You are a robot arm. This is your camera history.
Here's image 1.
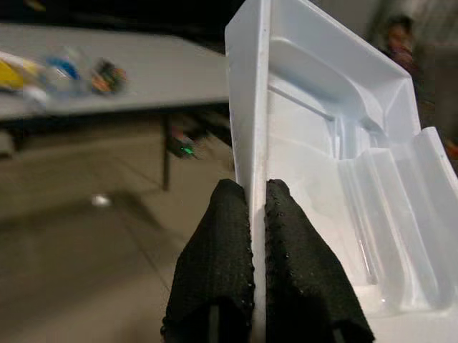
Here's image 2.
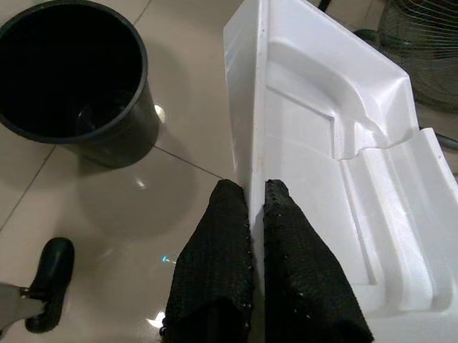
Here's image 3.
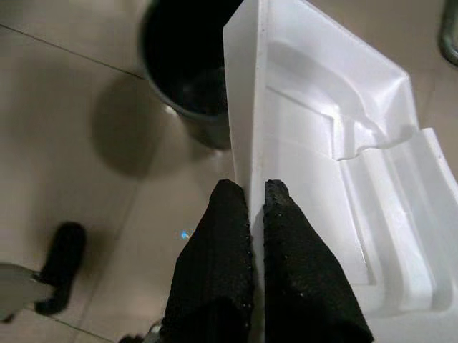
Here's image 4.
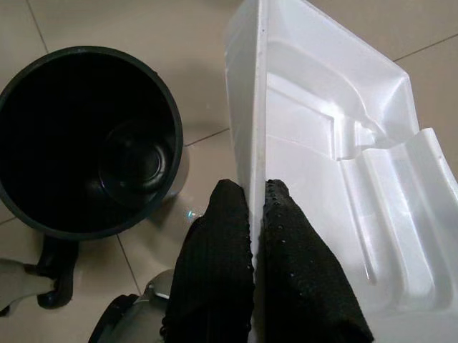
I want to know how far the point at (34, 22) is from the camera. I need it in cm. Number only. 62.6
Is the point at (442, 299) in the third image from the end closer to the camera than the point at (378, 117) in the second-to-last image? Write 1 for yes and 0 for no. 1
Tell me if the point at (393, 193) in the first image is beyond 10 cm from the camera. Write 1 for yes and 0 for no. 1
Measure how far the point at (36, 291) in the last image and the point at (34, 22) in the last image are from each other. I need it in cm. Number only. 56.0
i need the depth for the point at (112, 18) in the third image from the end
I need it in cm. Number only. 46.3
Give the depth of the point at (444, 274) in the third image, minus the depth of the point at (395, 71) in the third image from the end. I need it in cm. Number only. -4.7
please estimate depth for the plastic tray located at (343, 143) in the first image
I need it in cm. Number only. 18.1
